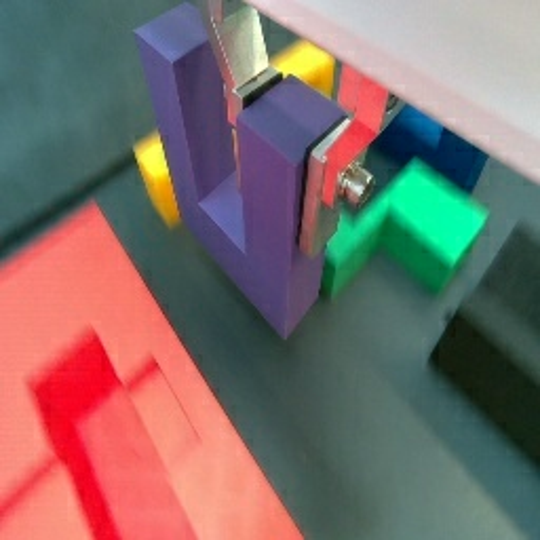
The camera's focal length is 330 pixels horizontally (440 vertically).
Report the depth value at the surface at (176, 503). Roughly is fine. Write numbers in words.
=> seventeen centimetres
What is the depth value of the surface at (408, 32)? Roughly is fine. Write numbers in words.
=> six centimetres
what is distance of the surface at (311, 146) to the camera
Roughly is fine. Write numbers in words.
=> twelve centimetres
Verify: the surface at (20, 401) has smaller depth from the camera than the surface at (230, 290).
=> yep
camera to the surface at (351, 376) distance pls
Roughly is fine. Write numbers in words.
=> twenty-one centimetres
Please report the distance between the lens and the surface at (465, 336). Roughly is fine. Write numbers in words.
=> eighteen centimetres
